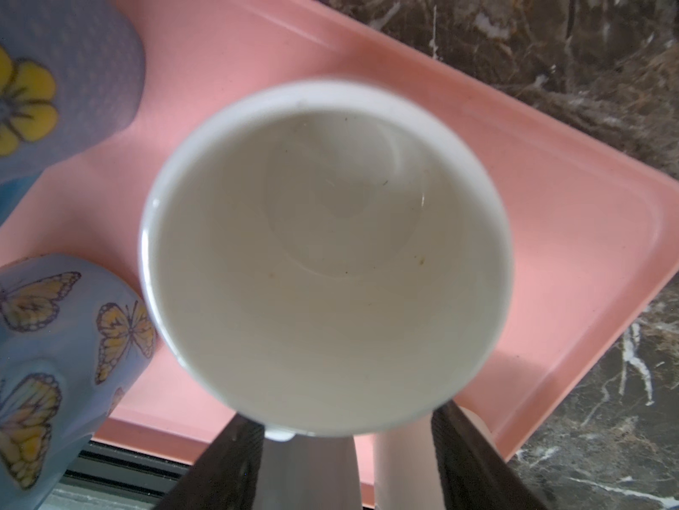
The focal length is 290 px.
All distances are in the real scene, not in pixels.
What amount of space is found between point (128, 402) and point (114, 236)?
0.390 ft

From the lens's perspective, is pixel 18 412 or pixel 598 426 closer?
pixel 18 412

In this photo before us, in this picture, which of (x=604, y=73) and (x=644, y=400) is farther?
(x=644, y=400)

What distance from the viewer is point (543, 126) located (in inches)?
4.56

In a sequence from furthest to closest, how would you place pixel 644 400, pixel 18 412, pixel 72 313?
1. pixel 644 400
2. pixel 72 313
3. pixel 18 412

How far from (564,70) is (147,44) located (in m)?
0.178

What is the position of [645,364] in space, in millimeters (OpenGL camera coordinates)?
(200, -67, -179)

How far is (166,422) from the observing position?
0.211 metres

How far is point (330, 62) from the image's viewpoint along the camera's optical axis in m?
0.117

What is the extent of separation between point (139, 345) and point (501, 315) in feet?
0.579

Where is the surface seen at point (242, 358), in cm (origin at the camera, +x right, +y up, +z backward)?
(-2.7, -2.7, -8.1)

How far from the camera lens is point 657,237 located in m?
0.139

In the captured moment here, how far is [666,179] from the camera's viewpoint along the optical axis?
12.0 cm

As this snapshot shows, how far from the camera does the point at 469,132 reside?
4.93 inches

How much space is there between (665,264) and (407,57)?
6.33 inches

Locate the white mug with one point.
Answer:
(325, 247)

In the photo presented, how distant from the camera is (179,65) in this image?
0.404 feet

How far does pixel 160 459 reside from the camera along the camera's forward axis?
232 mm
